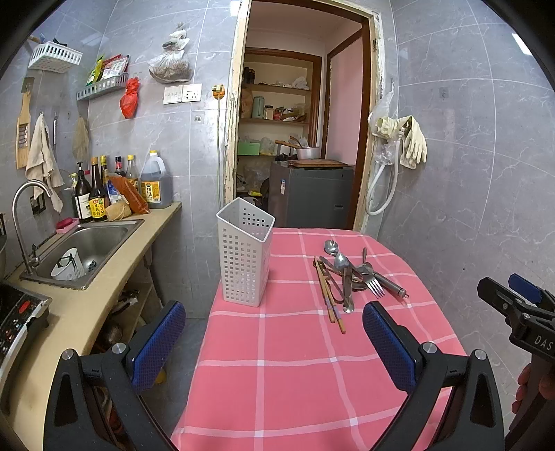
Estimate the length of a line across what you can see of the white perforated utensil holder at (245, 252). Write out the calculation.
True span ~ 19.5 cm
Edge pixels: (234, 302), (247, 201)
Apparent span = sqrt((247 - 234)**2 + (302 - 201)**2) = 102 px
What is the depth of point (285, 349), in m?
0.286
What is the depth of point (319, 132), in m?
1.936
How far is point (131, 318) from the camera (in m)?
0.699
